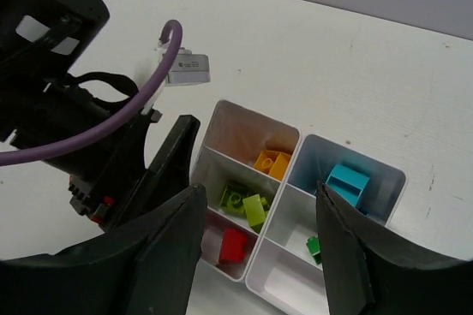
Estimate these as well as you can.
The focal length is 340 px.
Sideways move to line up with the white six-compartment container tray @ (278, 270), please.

1 centimeter to the right.

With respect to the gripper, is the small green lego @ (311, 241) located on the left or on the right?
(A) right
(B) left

A

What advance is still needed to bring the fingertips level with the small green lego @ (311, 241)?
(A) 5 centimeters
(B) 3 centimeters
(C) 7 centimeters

C

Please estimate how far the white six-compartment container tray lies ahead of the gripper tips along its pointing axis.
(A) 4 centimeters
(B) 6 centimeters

B

